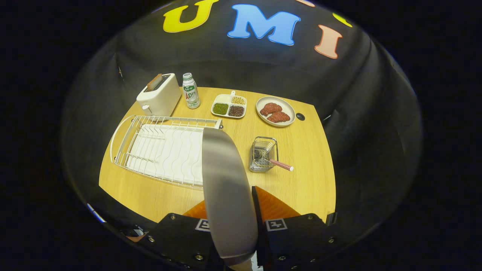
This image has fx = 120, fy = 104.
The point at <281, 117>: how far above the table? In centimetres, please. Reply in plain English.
Its height is 2.2 cm.

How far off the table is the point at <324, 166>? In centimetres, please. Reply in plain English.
It's 0.0 cm up.

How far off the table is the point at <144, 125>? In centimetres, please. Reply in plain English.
Its height is 1.5 cm.

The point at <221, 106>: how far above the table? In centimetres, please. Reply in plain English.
It's 1.7 cm up.

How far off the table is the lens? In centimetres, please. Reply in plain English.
The camera is at 41.0 cm.

